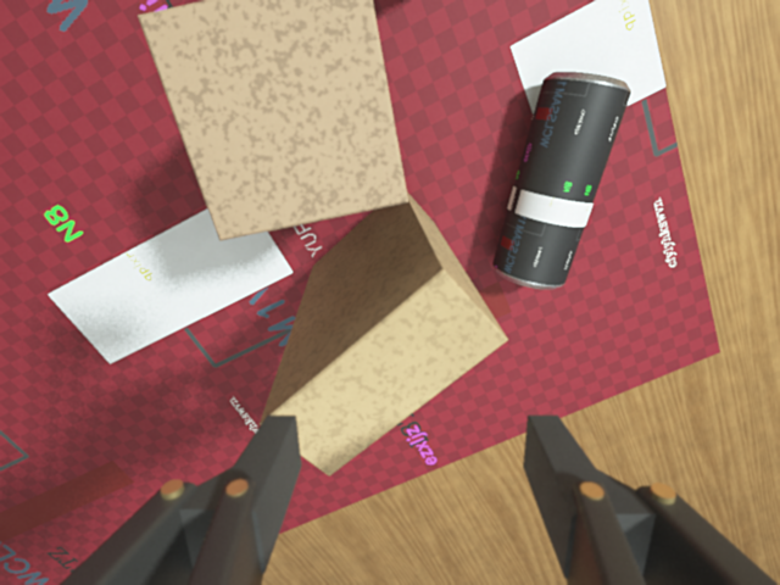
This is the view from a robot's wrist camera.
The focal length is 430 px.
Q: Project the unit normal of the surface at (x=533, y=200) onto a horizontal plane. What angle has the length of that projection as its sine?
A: 48 deg
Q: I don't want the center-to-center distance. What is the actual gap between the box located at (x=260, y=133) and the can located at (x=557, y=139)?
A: 4 inches
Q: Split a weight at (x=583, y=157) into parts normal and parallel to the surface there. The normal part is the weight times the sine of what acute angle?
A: 90 deg
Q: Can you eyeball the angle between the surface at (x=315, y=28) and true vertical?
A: 90 deg
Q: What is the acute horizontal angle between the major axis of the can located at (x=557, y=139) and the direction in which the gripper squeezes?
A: 79 deg
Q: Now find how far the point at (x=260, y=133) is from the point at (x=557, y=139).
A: 8 inches
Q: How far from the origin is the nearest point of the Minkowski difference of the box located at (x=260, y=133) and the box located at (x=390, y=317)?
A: 1 inch
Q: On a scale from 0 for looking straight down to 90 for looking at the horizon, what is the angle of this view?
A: 23 deg
